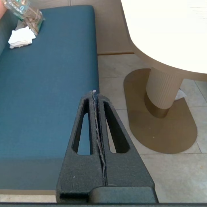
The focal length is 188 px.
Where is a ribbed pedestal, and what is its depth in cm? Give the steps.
Location: (162, 92)
Edge pixels: (146, 89), (174, 99)
Apparent size = √((174 − 146)² + (99 − 89)²) = 30 px
Physical size ≈ 16.9 cm
Distance = focal length × physical size / apparent size = 188 × 16.9 / 30 = 105.9 cm
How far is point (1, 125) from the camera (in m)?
0.648
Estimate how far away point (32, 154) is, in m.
0.562
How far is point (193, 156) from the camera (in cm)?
102.1
